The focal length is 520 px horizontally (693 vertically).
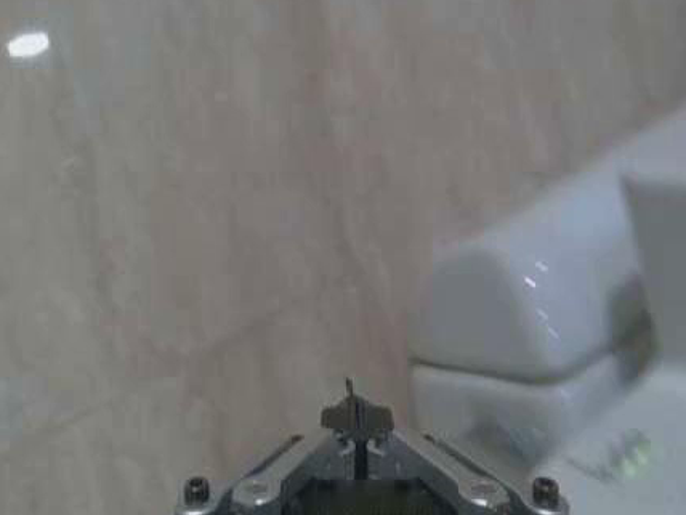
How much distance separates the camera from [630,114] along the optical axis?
530 millimetres

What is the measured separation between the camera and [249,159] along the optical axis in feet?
1.180

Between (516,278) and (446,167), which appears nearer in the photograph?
(516,278)

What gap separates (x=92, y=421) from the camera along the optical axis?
0.293 m

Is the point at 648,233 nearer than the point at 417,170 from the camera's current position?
Yes

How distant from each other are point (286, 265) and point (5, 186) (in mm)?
171

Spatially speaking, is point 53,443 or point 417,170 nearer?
point 53,443

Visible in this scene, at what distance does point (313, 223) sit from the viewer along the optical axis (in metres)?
0.369

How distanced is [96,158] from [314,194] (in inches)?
5.68

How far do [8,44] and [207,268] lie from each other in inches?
6.25

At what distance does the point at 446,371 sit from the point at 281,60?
0.209m

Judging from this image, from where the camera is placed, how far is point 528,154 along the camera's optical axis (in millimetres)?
466

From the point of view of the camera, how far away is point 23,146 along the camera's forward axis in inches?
12.06

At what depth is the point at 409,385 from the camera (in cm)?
38.7

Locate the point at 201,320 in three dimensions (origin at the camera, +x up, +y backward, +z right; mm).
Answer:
(-30, -326, -91)

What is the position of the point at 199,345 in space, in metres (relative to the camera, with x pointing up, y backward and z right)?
(-0.041, -0.323, -0.091)

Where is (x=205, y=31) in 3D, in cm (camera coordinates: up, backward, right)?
(12.0, -36.5, -9.8)

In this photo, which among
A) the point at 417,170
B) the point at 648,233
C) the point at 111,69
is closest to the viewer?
the point at 648,233

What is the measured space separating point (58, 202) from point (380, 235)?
0.706 ft

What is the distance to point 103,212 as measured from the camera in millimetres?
317

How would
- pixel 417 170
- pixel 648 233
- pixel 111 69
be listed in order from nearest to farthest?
pixel 648 233
pixel 111 69
pixel 417 170

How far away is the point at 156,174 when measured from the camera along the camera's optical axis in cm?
33.3

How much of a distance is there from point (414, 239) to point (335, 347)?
0.093 meters
